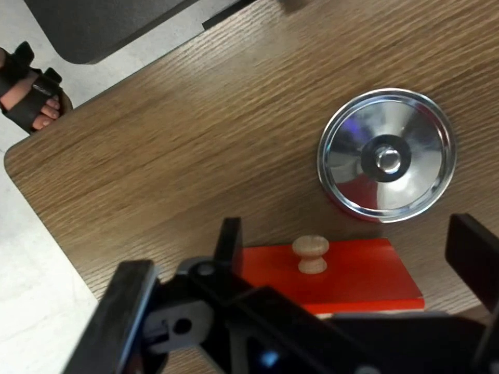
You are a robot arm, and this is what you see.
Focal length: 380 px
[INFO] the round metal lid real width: 9.0cm
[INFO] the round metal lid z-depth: 25.3cm
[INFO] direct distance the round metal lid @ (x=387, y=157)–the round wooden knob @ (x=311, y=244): 7.7cm
